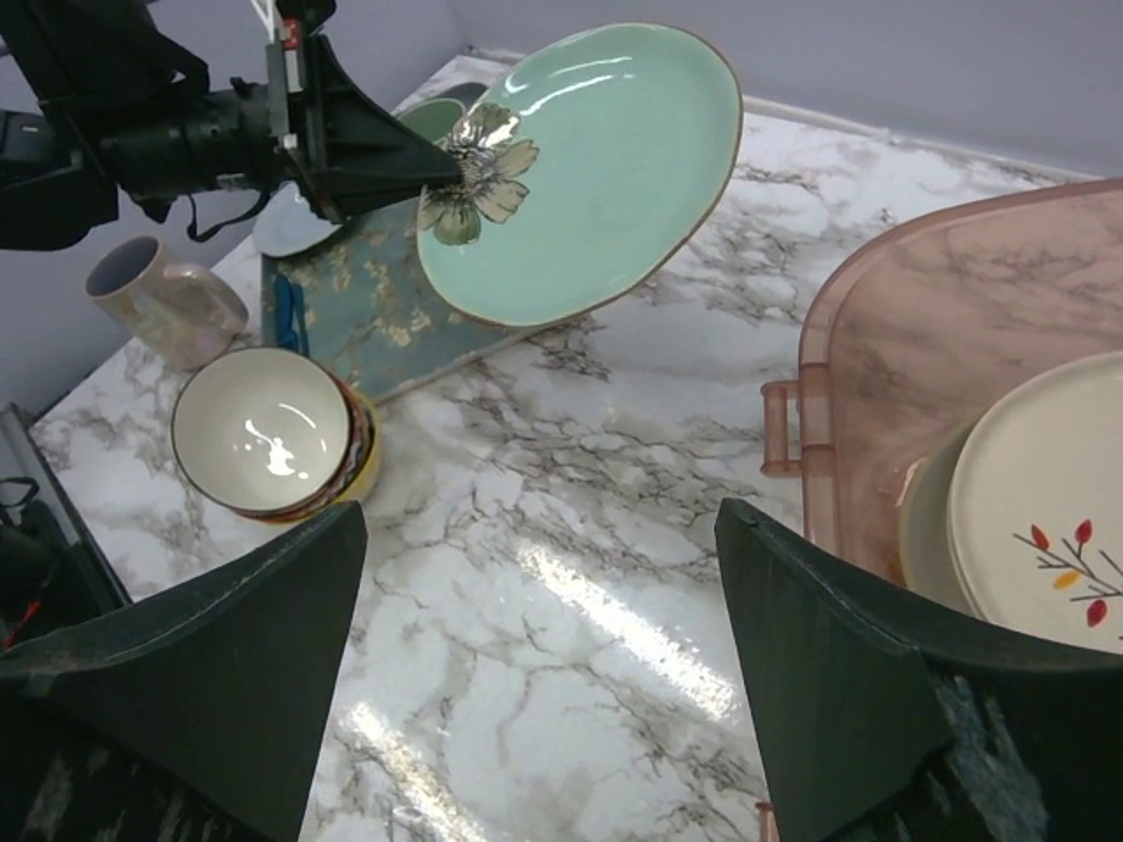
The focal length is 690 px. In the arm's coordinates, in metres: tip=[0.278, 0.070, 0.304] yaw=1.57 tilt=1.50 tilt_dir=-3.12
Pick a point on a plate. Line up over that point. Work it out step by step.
Plate: at (599, 153)
Spot straight below the gripper: (704, 760)
Error right in the image ≈ 0.002 m
Error up in the image ≈ 0.276 m
Image right, in the arm's axes = (cos(yaw), sin(yaw)) = (cos(1.57), sin(1.57)) = (0.001, 1.000)
Image up, in the arm's axes = (-sin(yaw), cos(yaw)) = (-1.000, 0.001)
Move = error right · image right + error up · image up = 0.002 · (0.001, 1.000) + 0.276 · (-1.000, 0.001) = (-0.276, 0.002) m
New position = tip + move = (0.278, 0.070) + (-0.276, 0.002) = (0.002, 0.072) m
Distance to move = √((-0.276)² + 0.002²) = 0.276 m
Already lined up (within 0.02 m)? 0.276 ≥ 0.02, so no
